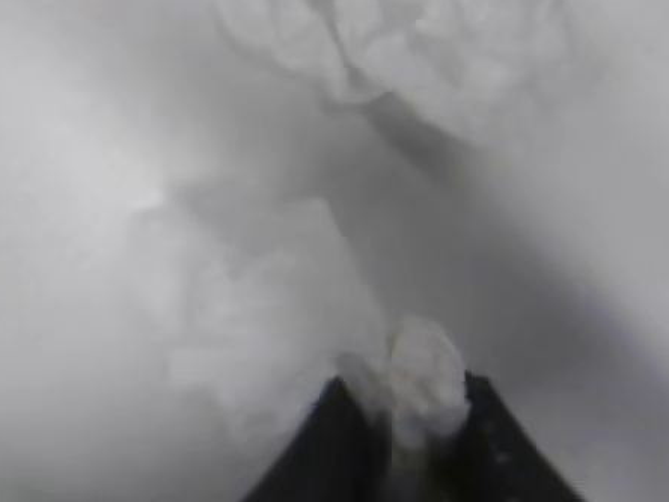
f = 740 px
Is the spot at x=207, y=255 less than 7 centimetres out from the lens?
no

Is the spot at x=372, y=270 less than 9.4 centimetres out from the lens?
no

Is the spot at x=243, y=205 less than 20 centimetres out from the lens?
yes

Is the spot at x=317, y=47 less than 5 centimetres out from the lens?
no

Is the spot at x=461, y=284 less than 6 centimetres out from the lens?
no

Is the spot at x=143, y=189 less than 17 centimetres out from the lens?
yes

